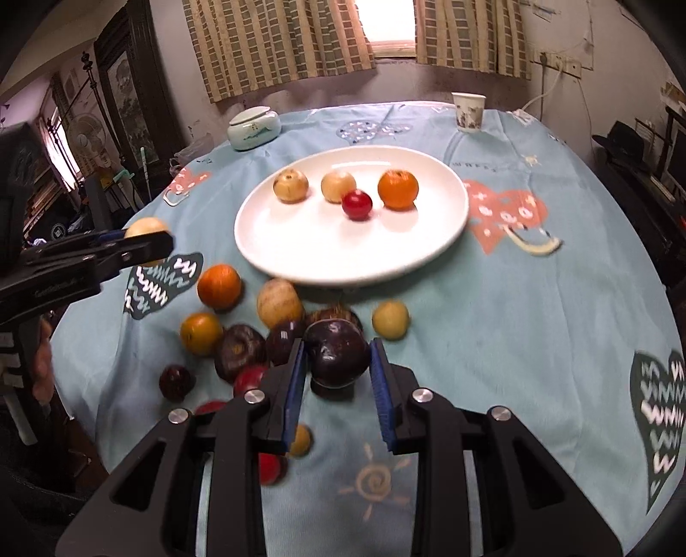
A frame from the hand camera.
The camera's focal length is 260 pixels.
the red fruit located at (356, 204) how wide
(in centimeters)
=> Approx. 3.2 centimeters.
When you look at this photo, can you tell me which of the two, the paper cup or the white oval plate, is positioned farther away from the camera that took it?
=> The paper cup.
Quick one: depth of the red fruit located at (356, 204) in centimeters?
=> Approx. 26.7 centimeters.
